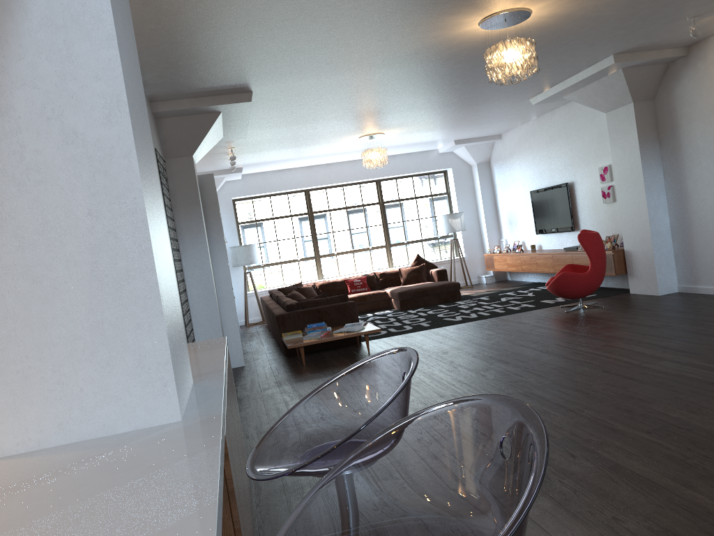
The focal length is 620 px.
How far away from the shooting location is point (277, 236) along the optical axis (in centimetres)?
1292

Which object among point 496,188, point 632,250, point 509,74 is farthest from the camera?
point 496,188

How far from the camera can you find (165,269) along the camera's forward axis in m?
2.15

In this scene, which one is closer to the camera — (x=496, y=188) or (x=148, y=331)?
(x=148, y=331)

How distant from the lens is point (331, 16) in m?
4.58

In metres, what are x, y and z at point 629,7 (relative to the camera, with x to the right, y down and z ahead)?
(2.42, -2.31, 5.48)

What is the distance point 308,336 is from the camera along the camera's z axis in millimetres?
7207

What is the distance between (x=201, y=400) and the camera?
6.98 feet

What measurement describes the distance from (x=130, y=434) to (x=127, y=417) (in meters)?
0.06

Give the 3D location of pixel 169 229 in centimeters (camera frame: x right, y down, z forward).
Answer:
(-180, -36, 594)

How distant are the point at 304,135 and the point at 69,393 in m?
7.71

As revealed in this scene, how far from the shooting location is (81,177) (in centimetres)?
183

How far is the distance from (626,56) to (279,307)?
5.48m

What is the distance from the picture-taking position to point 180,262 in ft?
21.3

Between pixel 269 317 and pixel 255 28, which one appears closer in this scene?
pixel 255 28

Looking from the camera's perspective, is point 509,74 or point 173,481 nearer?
point 173,481

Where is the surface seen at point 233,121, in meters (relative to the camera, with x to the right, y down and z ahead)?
(-1.42, -1.69, 7.12)

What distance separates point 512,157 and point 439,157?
1727mm

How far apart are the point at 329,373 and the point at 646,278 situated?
4679 mm

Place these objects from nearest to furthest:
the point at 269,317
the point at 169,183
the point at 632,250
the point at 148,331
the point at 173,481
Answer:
the point at 173,481
the point at 148,331
the point at 169,183
the point at 632,250
the point at 269,317

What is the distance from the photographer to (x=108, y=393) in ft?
6.08

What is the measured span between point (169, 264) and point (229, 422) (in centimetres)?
62

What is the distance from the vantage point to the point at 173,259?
588 cm
